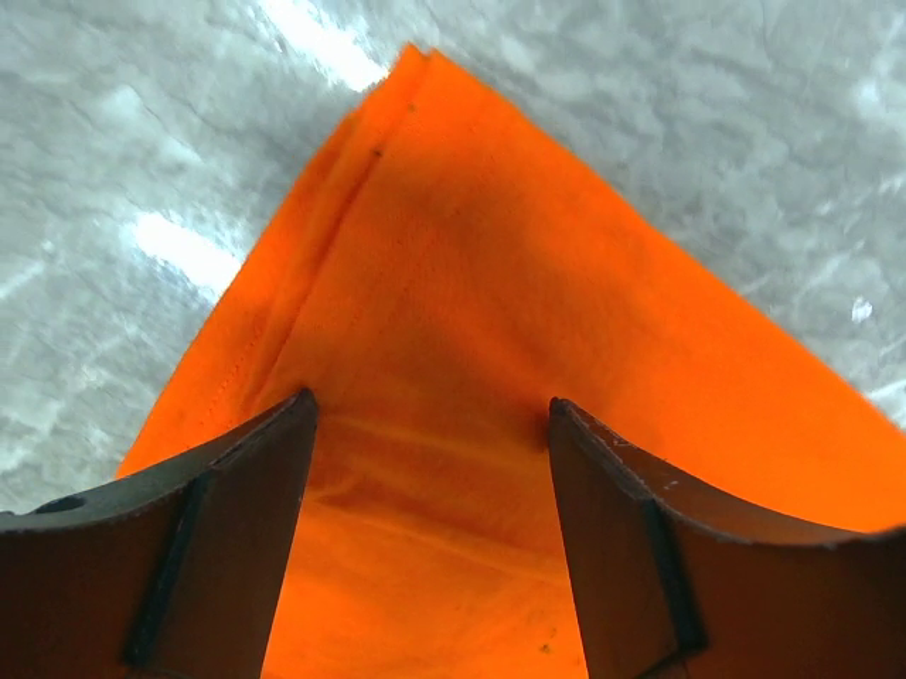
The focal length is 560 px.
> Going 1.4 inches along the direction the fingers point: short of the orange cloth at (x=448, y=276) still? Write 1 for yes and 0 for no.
0
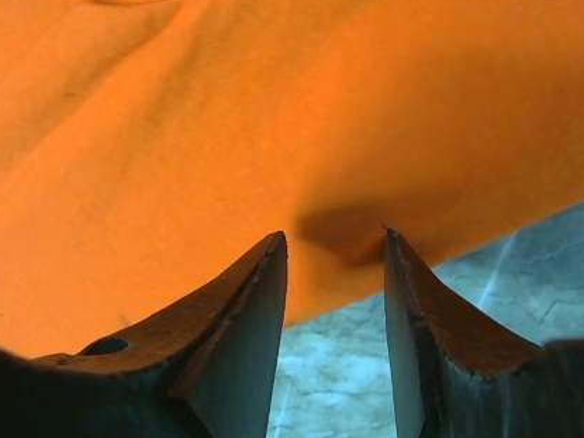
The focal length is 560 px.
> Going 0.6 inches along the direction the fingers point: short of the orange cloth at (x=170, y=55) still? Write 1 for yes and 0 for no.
1
